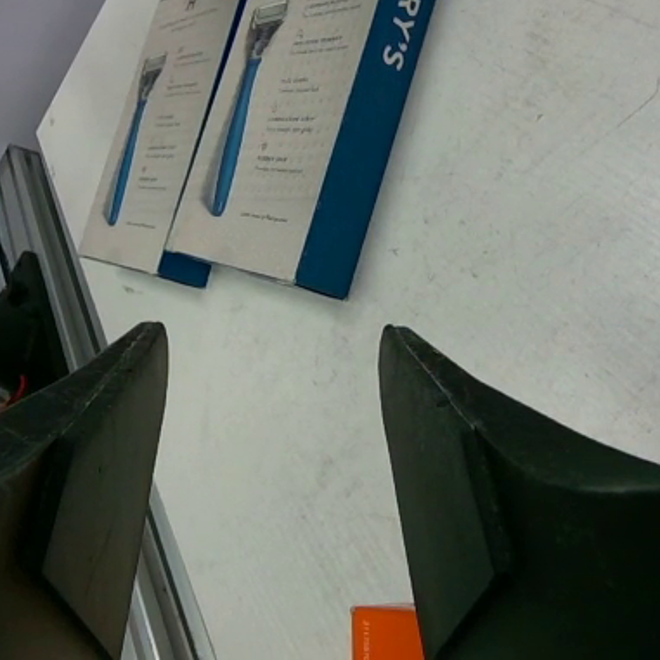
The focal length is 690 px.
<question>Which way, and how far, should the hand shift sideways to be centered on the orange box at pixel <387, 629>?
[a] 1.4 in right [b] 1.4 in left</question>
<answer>[a]</answer>
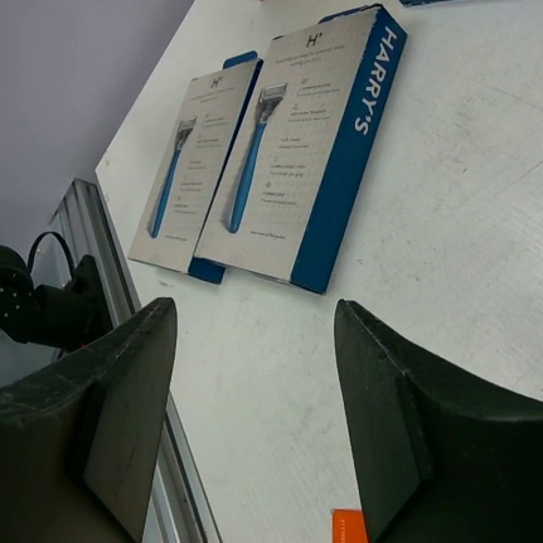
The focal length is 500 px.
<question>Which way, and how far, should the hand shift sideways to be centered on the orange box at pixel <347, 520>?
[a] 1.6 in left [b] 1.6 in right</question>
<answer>[b]</answer>
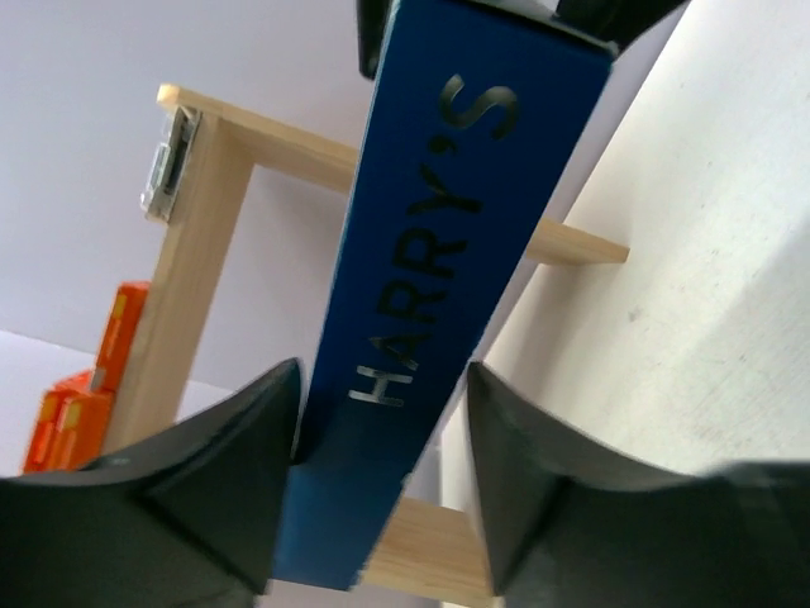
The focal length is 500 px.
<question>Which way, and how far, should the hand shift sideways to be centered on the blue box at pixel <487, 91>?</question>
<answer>0.7 in right.</answer>
